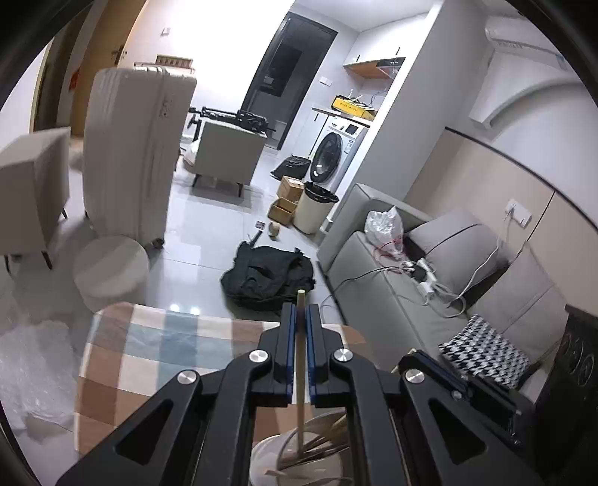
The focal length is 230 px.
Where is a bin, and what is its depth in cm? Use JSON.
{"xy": [316, 201], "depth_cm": 140.9}
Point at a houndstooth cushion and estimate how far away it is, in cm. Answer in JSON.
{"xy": [478, 350], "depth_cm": 48.9}
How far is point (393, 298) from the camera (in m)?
0.752
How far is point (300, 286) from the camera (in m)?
0.971
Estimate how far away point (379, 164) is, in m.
1.459
